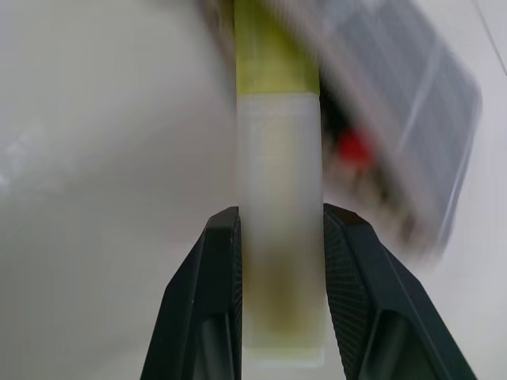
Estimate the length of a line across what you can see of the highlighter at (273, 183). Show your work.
True size ≈ 2.3 cm
Opposite edges: (239, 184), (321, 182)
Apparent size = sqrt((321 - 239)^2 + (184 - 182)^2) = 82 px
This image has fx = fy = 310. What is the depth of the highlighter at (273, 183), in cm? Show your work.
Distance = focal length * true size / apparent size = 310 * 2.3 / 82 = 8.7 cm
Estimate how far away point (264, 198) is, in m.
0.087
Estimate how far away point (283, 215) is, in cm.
8.6
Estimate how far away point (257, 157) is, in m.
0.089
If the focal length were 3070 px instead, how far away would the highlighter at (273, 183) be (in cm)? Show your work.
Distance = focal length * true size / apparent size = 3070 * 2.3 / 82 = 86.1 cm
